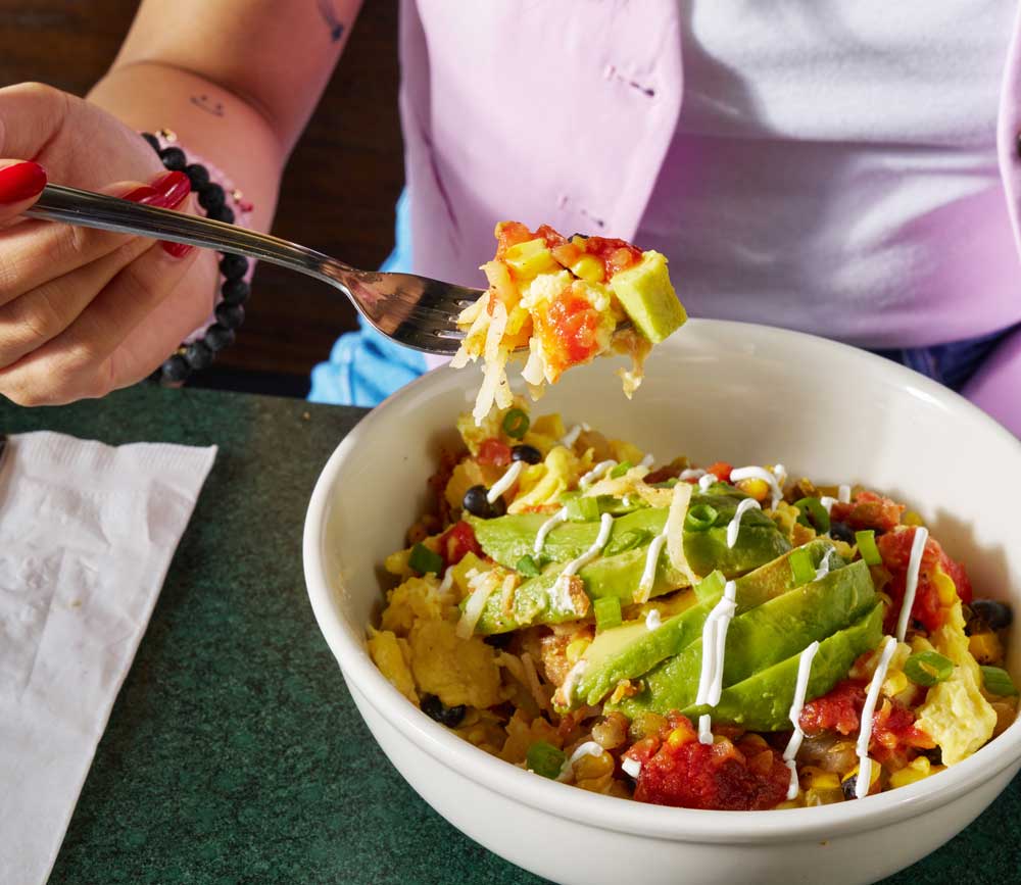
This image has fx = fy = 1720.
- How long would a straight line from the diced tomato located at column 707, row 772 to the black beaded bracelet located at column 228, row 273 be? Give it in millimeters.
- 225mm
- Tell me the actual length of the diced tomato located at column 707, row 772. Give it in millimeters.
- 37mm
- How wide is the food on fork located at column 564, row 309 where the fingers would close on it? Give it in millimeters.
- 50mm
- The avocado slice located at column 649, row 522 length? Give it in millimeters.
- 77mm
